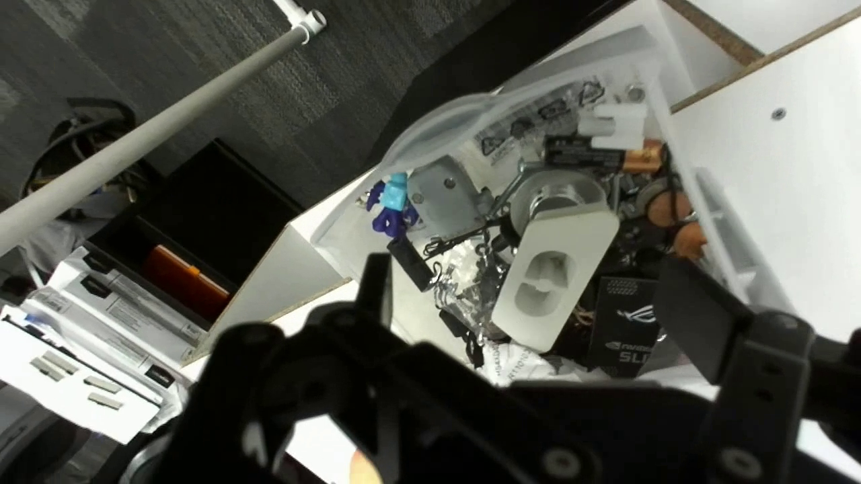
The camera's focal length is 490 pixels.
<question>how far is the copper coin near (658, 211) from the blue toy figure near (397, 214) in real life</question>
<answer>Looks like 123 millimetres.</answer>
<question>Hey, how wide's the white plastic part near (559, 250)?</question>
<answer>roughly 36 millimetres</answer>
